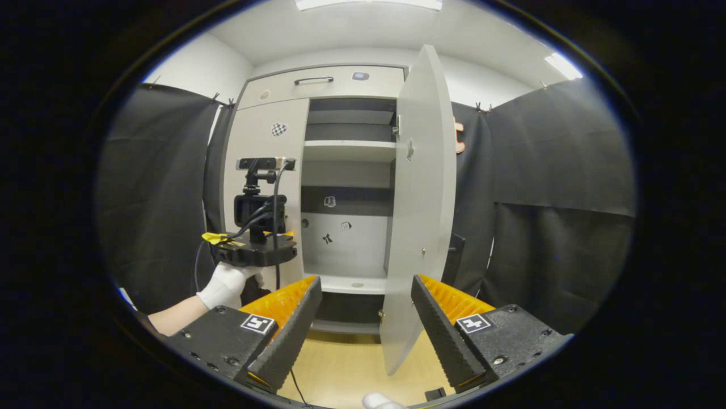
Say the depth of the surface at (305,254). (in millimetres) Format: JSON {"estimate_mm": 797}
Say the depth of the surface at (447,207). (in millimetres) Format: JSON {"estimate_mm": 178}
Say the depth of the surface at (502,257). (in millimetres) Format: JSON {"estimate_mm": 865}
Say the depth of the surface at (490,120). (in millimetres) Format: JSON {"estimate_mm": 920}
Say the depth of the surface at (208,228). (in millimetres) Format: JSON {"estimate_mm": 835}
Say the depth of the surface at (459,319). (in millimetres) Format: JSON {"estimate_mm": 67}
